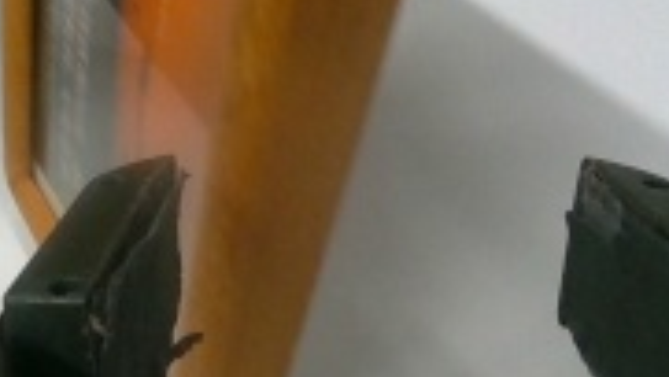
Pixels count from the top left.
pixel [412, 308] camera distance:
203mm.
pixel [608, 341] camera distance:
92mm.
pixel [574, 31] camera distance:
253mm.
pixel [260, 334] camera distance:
147mm.
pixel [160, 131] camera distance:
146mm.
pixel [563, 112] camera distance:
234mm.
